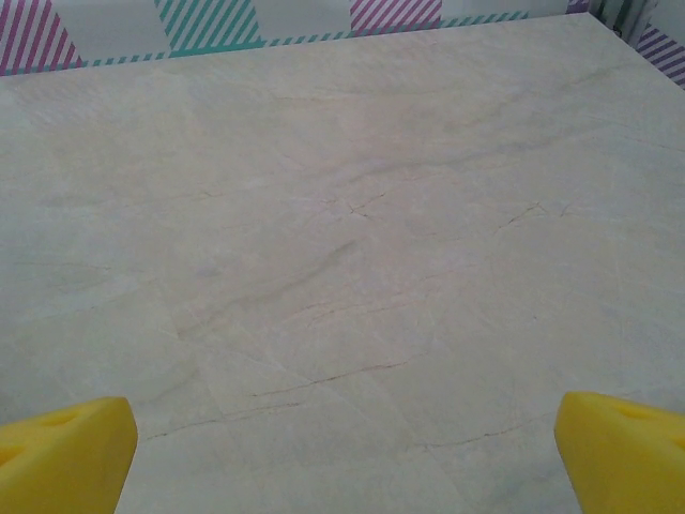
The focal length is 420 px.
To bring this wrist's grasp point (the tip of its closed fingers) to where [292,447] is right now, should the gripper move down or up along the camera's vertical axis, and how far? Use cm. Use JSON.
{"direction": "down", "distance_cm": 3.4}

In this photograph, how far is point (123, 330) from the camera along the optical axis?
19.2 cm

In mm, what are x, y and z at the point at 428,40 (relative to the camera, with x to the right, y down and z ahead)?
(79, -188, 360)

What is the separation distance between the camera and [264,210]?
9.31 inches

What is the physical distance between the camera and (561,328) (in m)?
0.177

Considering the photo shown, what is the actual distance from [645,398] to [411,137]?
18.6 cm

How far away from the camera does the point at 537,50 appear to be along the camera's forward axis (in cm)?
33.5

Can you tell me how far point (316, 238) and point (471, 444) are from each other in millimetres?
120

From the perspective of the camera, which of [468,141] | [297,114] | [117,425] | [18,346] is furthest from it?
[297,114]

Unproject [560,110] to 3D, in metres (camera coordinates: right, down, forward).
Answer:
(0.149, -0.099, 0.279)

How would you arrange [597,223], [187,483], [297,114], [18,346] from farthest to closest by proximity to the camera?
[297,114] > [597,223] > [18,346] > [187,483]

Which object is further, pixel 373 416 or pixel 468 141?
pixel 468 141

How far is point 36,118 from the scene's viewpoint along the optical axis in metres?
0.321

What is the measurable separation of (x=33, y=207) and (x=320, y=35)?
0.296m

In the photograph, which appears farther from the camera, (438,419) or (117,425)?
(438,419)

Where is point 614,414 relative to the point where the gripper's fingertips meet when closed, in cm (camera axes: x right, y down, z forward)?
(5.0, -0.6, -1.6)

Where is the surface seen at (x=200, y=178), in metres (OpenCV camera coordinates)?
(-0.084, -0.049, 0.259)

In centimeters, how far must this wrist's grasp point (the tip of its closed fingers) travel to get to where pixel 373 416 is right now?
7.2

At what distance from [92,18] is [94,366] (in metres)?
0.353

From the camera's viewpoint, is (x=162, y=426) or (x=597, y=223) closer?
(x=162, y=426)

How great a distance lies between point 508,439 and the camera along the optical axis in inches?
5.93

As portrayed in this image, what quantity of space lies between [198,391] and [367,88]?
0.245 meters

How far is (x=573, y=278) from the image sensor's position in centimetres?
19.3

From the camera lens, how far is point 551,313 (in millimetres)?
182

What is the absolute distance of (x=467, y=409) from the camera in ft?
0.519

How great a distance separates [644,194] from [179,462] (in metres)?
0.259

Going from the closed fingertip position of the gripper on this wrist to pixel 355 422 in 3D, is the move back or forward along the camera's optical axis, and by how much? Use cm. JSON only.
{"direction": "forward", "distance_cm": 6.5}
